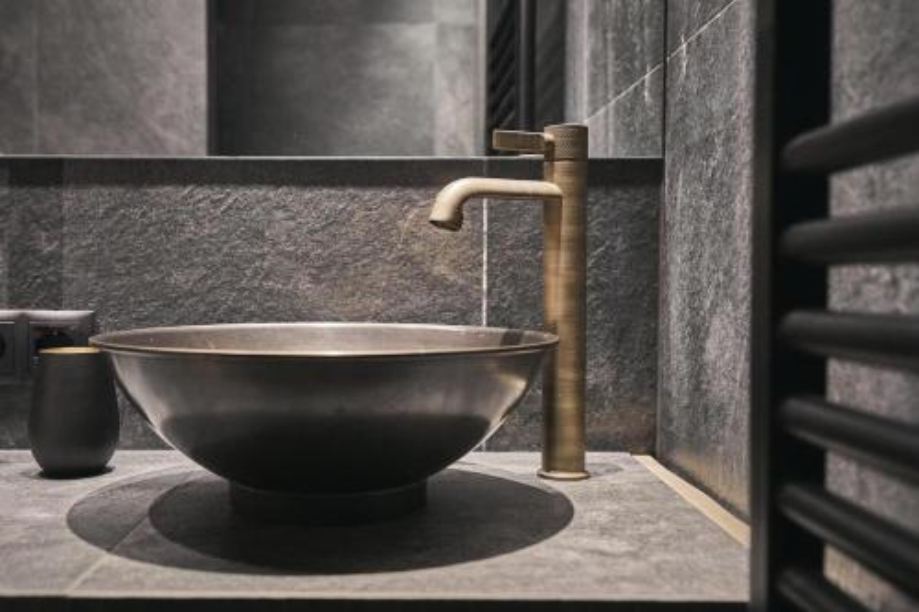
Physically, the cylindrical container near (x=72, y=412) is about 119 mm in length.
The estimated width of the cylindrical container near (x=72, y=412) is 80 mm.
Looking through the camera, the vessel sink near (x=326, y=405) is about 955 mm away.
